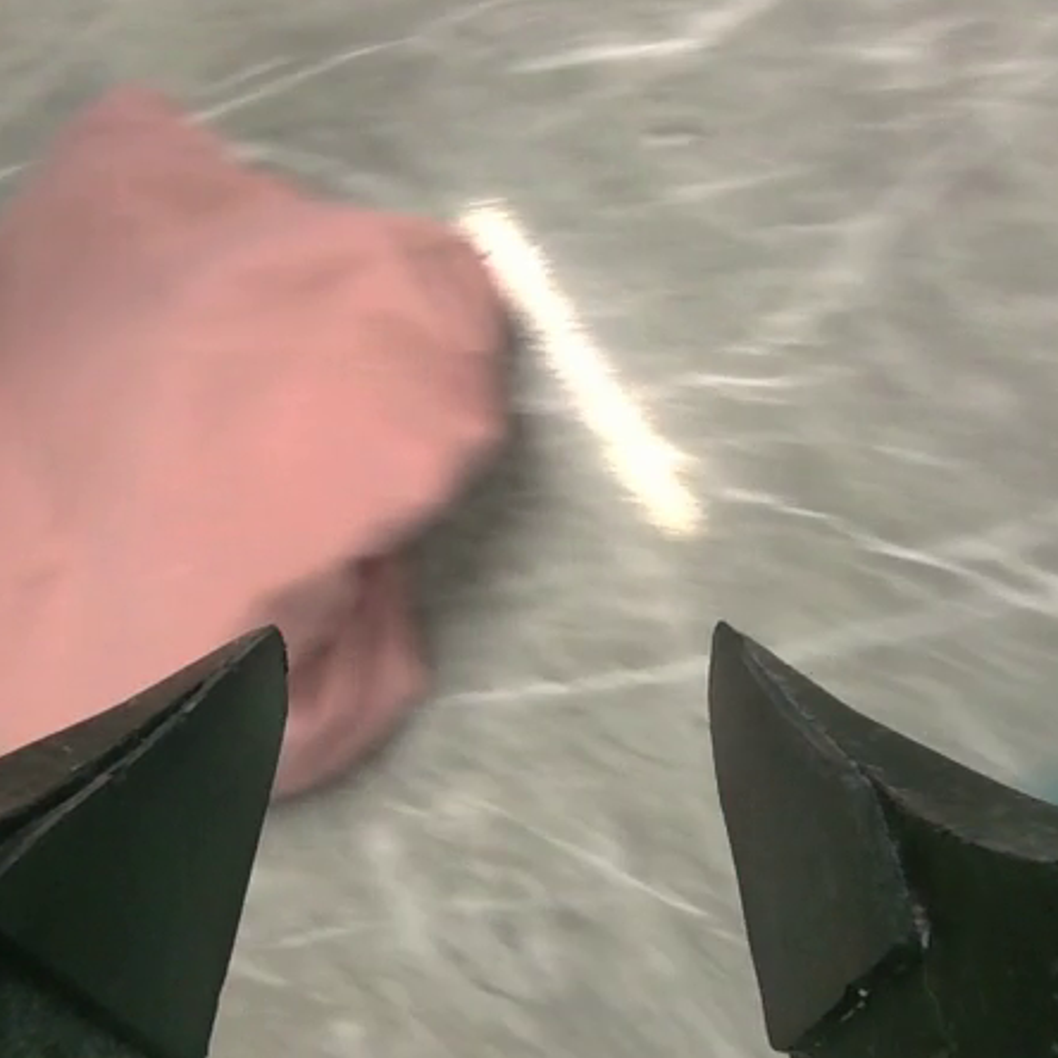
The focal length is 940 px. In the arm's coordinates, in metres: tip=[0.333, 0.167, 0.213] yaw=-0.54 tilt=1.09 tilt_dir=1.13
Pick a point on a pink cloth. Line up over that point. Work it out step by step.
Pink cloth: pixel (165, 432)
Where the gripper would land: (613, 699)
Error right in the image ~ -0.149 m
Error up in the image ~ 0.089 m
Image right, in the arm's axes = (cos(yaw), sin(yaw)) = (cos(-0.54), sin(-0.54)) = (0.858, -0.514)
Image up, in the arm's axes = (-sin(yaw), cos(yaw)) = (0.514, 0.858)
Move = error right * image right + error up * image up = -0.149 * (0.858, -0.514) + 0.089 * (0.514, 0.858) = (-0.082, 0.153) m
Target = tip + move = (0.333, 0.167) + (-0.082, 0.153) = (0.251, 0.320) m
Distance to move = sqrt((-0.082)**2 + 0.153**2) = 0.174 m
Lined up already (within 0.02 m)? 0.174 >= 0.02, so no
